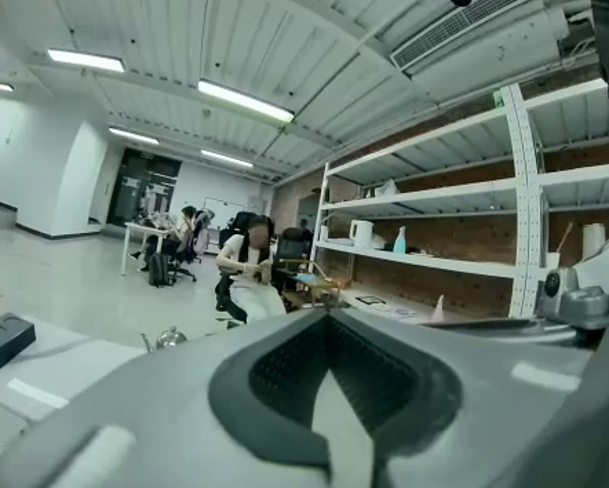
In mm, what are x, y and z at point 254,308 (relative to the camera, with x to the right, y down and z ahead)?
(-344, 443, 1431)

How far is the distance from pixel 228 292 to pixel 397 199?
57.98 inches

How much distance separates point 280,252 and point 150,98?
11.038 ft

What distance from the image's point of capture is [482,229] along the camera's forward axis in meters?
1.242

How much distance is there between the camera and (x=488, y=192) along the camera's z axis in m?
0.794

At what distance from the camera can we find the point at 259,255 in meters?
1.679

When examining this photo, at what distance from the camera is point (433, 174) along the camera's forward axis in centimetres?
161.6

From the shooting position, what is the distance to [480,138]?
3.057 ft

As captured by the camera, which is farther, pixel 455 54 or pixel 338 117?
pixel 338 117

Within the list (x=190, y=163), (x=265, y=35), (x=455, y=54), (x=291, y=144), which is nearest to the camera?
(x=455, y=54)

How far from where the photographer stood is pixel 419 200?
1.197m

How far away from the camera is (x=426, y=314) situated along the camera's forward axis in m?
1.338

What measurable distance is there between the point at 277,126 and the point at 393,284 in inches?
105.48

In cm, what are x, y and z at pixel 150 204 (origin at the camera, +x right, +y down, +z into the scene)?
(-235.0, -51.1, 279.9)

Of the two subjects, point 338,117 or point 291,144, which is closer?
point 338,117

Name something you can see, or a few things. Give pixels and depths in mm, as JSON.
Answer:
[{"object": "kettle", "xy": [167, 338], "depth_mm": 627}]

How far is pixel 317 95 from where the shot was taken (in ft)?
7.087

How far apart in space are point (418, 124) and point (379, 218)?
1146mm
